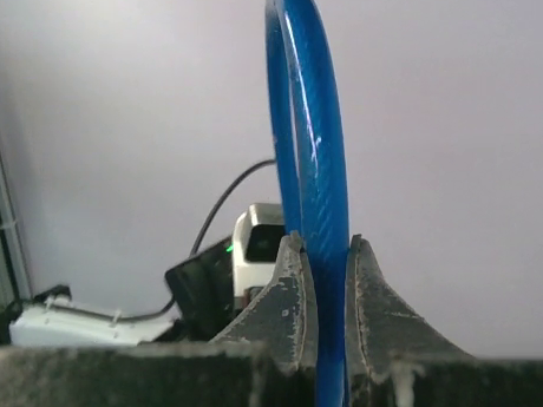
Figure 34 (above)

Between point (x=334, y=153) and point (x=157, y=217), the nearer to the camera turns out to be point (x=334, y=153).
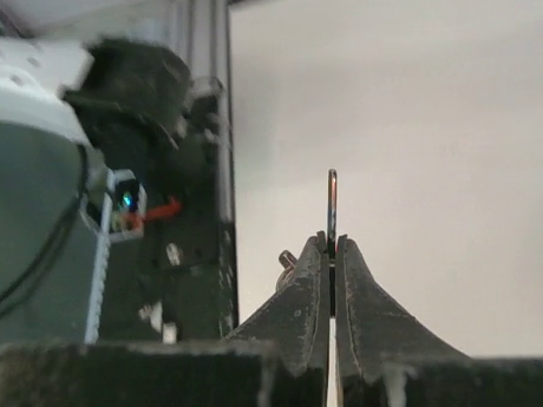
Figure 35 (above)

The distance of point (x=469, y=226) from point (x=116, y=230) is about 12.5 in.
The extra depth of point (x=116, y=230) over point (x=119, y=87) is 4.6 in.
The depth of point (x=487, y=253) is 14.7 in.
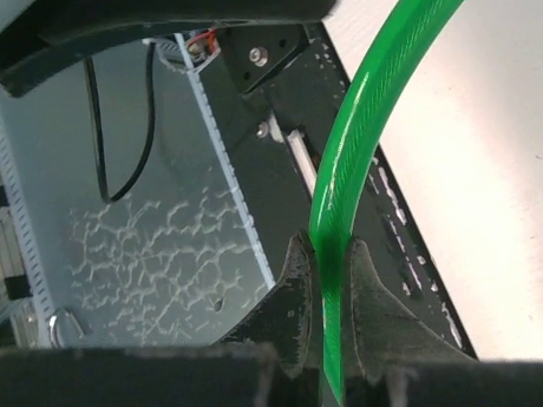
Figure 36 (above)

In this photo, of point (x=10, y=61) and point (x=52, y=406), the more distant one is point (x=10, y=61).
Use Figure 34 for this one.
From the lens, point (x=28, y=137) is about 29.7 in away.
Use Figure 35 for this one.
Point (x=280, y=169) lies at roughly 18.8 in from the camera.
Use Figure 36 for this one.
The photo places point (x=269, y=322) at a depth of 3.4 in.
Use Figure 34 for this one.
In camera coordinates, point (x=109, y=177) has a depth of 30.5 in.
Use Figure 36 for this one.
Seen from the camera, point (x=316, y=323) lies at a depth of 3.5 in.
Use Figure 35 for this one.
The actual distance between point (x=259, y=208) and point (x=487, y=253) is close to 7.8 in.
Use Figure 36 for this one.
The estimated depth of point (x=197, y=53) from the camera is 16.7 in.
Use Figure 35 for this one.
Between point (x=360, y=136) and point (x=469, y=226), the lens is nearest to point (x=469, y=226).
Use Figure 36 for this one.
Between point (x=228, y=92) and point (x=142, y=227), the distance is 6.4 in.
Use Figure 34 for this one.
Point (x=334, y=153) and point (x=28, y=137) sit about 28.7 in from each other.
